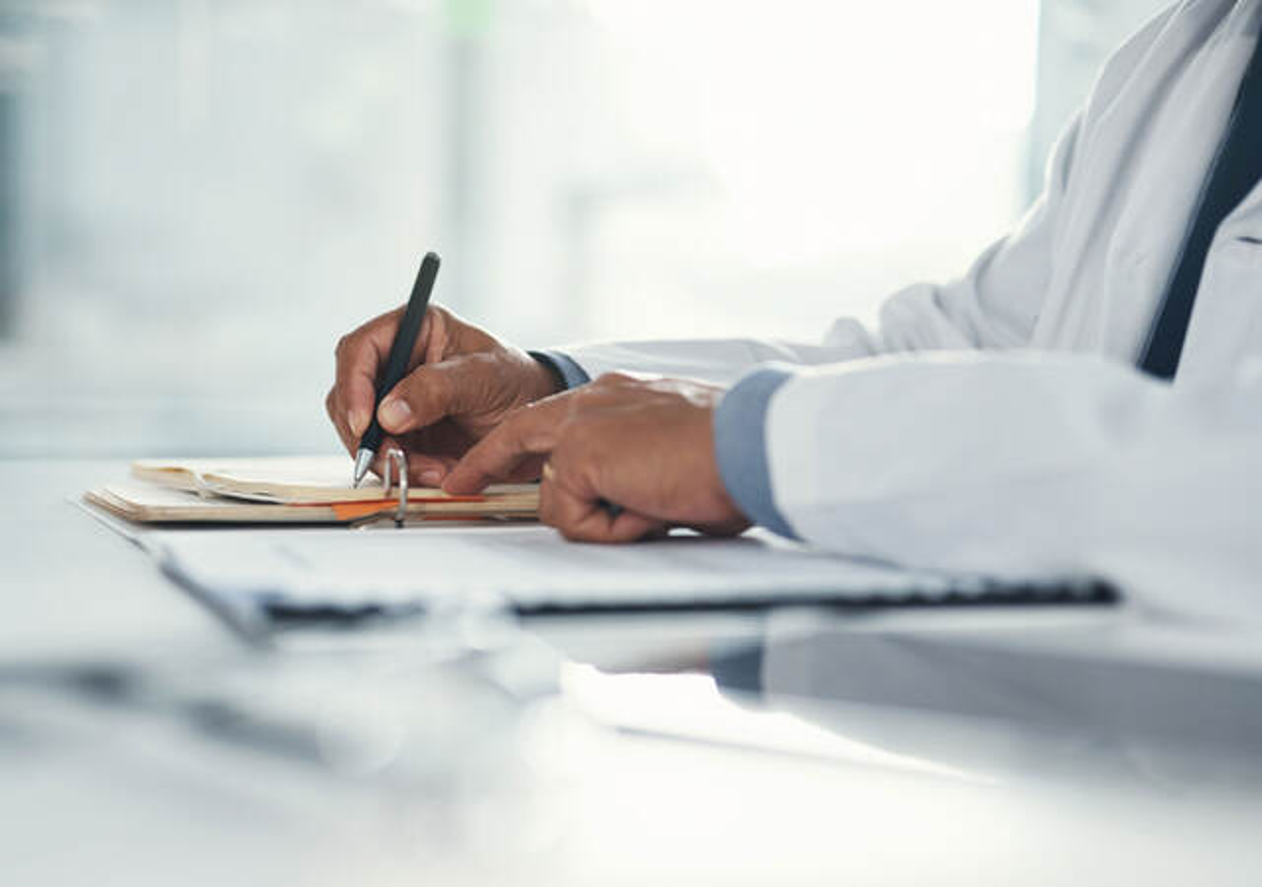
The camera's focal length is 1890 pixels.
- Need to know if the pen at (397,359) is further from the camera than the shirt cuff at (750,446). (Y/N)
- Y.
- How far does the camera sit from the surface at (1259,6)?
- Around 52.9 in.
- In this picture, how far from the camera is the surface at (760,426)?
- Around 32.5 in.
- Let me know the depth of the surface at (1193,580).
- Around 28.3 in.
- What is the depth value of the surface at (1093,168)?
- Around 55.8 in.
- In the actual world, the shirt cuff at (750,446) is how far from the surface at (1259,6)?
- Around 28.2 in.
